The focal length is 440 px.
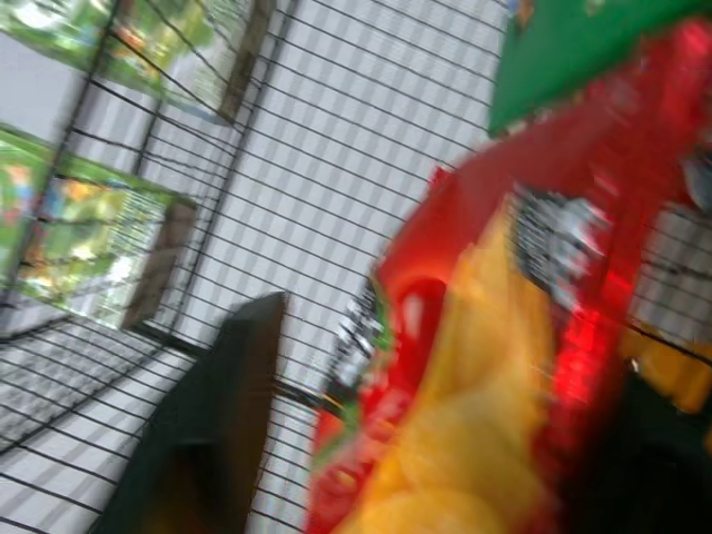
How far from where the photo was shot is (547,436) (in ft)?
0.21

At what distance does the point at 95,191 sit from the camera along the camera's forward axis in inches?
7.89

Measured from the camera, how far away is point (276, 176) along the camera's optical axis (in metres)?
0.30

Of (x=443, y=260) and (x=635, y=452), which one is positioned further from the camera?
(x=443, y=260)

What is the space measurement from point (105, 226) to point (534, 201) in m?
0.20

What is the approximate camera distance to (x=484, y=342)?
0.236 feet

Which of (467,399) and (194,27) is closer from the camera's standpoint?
(467,399)

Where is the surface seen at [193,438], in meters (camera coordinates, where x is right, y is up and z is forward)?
(-0.024, -0.024, 0.063)

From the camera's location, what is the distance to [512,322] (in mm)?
69

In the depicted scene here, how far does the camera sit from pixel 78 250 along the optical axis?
204 mm

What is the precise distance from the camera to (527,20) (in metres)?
0.18

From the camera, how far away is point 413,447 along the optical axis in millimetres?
74

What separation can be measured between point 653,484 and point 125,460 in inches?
2.91

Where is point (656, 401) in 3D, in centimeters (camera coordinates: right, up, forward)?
(4.4, -1.9, 6.4)

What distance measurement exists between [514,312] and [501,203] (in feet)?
0.08

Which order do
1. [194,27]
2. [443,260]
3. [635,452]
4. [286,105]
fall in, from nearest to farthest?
[635,452] < [443,260] < [194,27] < [286,105]

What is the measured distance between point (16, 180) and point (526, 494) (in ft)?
0.79

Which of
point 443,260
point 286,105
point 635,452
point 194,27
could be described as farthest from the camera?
point 286,105

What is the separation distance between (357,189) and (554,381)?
0.25m

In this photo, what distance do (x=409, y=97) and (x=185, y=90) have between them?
144 mm

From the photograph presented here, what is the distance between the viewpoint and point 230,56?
0.721 ft

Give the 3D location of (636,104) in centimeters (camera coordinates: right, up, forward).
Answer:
(4.2, 2.5, 6.5)
